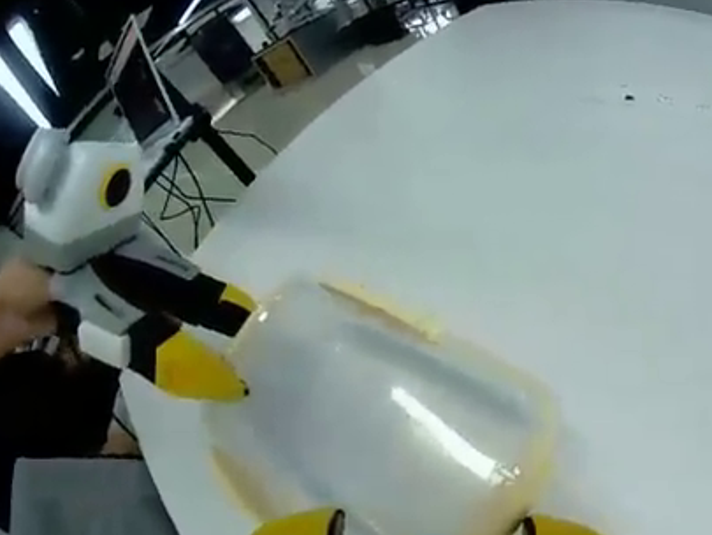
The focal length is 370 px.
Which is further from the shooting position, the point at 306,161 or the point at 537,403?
the point at 306,161

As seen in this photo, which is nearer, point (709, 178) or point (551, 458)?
point (551, 458)

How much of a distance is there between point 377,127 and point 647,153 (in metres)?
0.338

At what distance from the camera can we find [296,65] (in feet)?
13.450

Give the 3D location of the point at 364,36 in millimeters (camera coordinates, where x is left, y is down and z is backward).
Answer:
(44, -3024, -4135)

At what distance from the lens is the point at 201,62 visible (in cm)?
472.3

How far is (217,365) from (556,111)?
37.7 cm

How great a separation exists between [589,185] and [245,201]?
18.56 inches

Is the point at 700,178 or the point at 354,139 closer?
the point at 700,178

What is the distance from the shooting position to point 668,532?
3.44 inches

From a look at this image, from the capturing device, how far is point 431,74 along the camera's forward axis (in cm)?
53.7

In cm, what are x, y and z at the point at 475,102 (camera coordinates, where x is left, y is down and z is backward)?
(-13.3, -20.7, -40.4)

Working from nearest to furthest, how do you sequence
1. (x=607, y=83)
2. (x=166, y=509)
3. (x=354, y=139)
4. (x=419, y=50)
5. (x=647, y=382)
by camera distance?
(x=647, y=382), (x=166, y=509), (x=607, y=83), (x=354, y=139), (x=419, y=50)

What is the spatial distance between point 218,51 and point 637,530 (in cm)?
621.4

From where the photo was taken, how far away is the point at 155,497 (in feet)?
0.990

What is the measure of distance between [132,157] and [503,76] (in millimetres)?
444

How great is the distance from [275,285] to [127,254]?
0.546ft

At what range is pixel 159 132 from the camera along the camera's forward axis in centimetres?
62.0

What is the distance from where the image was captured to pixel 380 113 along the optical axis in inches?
20.15

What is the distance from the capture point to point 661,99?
26.5cm

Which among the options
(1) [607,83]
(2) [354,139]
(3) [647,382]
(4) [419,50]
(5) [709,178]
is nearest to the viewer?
(3) [647,382]

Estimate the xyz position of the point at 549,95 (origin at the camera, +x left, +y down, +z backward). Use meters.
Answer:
(-0.204, -0.208, -0.349)

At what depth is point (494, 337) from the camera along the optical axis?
0.205m
